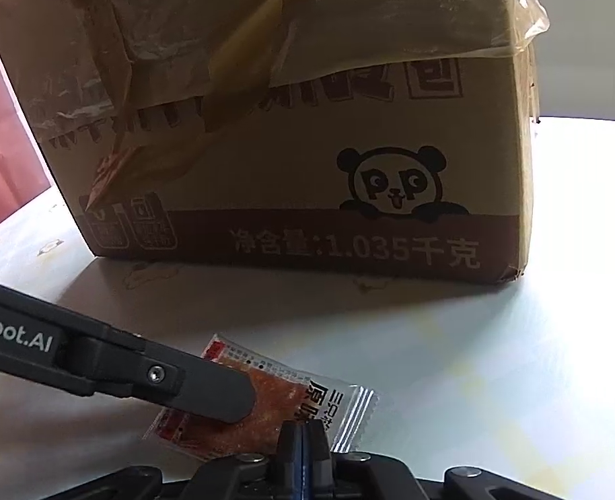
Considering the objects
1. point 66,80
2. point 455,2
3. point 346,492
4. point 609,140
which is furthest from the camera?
point 609,140

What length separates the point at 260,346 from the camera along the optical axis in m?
0.219

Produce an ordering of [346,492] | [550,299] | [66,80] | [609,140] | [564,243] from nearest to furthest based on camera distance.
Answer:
[346,492]
[550,299]
[564,243]
[66,80]
[609,140]

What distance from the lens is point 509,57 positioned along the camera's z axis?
0.158 meters

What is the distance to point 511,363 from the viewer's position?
174 mm

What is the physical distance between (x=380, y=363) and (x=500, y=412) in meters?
0.053

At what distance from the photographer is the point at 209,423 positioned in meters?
0.149

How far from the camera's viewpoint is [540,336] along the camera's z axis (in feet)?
0.592

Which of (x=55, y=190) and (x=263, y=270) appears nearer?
(x=263, y=270)

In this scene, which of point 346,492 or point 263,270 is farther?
point 263,270

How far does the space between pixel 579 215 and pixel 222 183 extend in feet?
0.622

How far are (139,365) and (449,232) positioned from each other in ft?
0.459

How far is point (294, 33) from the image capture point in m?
0.179

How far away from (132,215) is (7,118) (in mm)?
429

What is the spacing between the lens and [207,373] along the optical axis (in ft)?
0.457

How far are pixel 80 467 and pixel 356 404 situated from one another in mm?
121

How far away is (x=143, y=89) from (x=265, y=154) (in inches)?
2.71

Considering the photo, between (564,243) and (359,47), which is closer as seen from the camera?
(359,47)

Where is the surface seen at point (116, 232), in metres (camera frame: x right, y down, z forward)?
(-0.125, -0.014, 0.316)

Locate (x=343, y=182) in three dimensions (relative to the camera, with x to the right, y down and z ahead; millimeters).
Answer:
(16, -30, 218)

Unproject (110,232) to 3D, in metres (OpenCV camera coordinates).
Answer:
(-0.130, -0.014, 0.317)

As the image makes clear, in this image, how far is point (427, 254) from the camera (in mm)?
219

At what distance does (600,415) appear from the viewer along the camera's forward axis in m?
0.142
